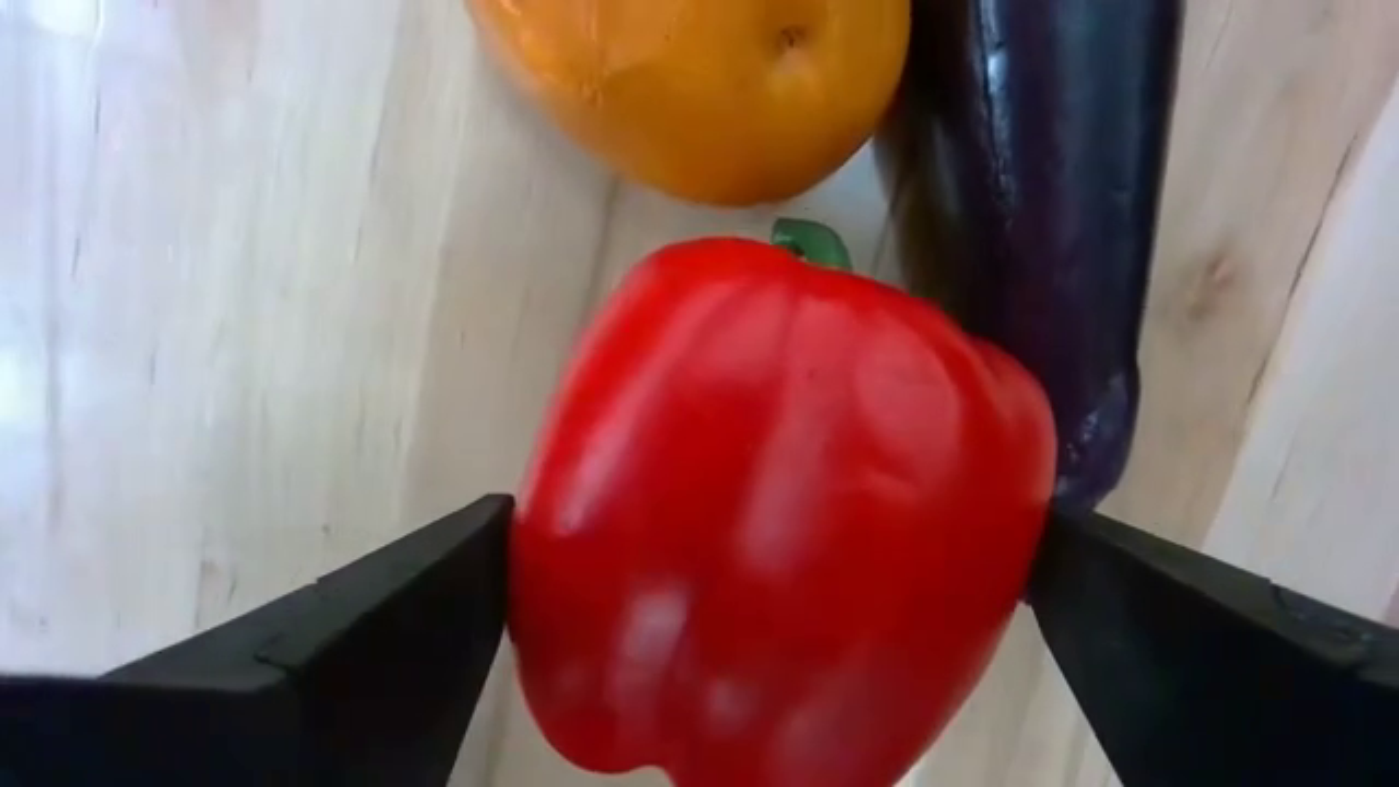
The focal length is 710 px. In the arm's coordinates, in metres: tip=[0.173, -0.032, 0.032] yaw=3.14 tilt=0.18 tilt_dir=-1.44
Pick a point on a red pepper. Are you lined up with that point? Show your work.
Red pepper: at (790, 438)
Spot straight below the gripper: (771, 523)
Gap right in the image ≈ 0.001 m
Gap up in the image ≈ 0.019 m
Image right, in the arm's axes = (cos(yaw), sin(yaw)) = (cos(3.14), sin(3.14)) = (-1.000, 0.002)
Image up, in the arm's axes = (-sin(yaw), cos(yaw)) = (-0.002, -1.000)
Move = gap right × image right + gap up × image up = 0.001 × (-1.000, 0.002) + 0.019 × (-0.002, -1.000) = (-0.001, -0.019) m
New position = tip + move = (0.173, -0.032) + (-0.001, -0.019) = (0.172, -0.051) m
Length of the move = √((-0.001)² + (-0.019)²) = 0.019 m
Lined up (within 0.02 m)? 0.019 < 0.02, so yes
